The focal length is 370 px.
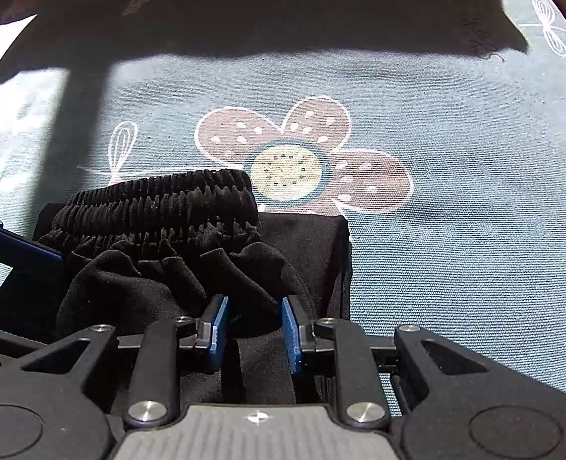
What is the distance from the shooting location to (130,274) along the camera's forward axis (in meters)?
0.16

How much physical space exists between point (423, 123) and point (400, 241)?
0.320 ft

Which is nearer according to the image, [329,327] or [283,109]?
[329,327]

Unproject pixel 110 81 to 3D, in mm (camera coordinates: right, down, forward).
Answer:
(-169, -148, 318)

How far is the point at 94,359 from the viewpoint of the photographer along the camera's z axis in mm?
71

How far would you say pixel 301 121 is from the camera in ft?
0.86

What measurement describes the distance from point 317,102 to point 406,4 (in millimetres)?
179

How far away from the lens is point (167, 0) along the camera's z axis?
0.38 meters

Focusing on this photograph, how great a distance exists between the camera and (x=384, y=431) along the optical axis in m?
0.06

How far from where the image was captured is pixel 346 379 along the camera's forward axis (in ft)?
0.23

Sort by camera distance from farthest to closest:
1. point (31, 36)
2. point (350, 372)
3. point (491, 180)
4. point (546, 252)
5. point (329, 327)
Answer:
point (31, 36), point (491, 180), point (546, 252), point (329, 327), point (350, 372)

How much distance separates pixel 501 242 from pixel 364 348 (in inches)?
6.30

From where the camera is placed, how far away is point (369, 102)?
0.853 ft

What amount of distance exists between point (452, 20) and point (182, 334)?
0.37m

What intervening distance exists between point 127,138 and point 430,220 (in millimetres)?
236

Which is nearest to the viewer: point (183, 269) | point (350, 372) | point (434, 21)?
point (350, 372)

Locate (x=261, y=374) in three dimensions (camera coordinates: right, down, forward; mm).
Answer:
(-9, 61, 149)

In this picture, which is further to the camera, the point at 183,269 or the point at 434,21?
the point at 434,21

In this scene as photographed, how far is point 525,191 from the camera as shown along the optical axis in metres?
0.21

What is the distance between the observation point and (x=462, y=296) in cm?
18.5

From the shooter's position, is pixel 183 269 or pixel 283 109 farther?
pixel 283 109

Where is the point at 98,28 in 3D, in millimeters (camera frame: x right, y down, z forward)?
(-231, -257, 378)
